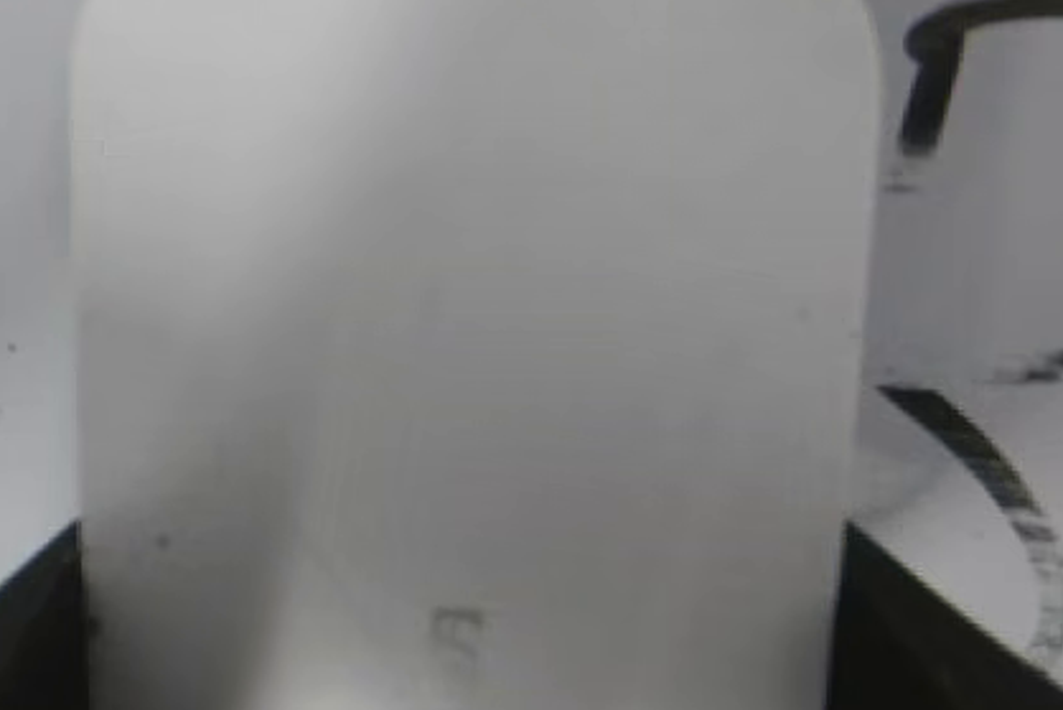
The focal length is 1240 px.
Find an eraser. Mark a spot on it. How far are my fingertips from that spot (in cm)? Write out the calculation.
Where the fingertips would meet: pixel (449, 594), depth ≈ 12.1 cm
Eraser: pixel (456, 352), depth ≈ 9.6 cm
Forward = object depth − fingertip depth = 9.6 − 12.1 = -2.5 cm
Right of the fingertips ≈ 0.1 cm
Down from the fingertips ≈ -2.4 cm
Straight-line distance = √(forward² + right² + down²) = √((-2.5)² + 0.1² + (-2.4)²) = 3.5 cm
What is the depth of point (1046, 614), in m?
0.139
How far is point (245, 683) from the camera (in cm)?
10.1
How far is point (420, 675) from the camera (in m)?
0.100
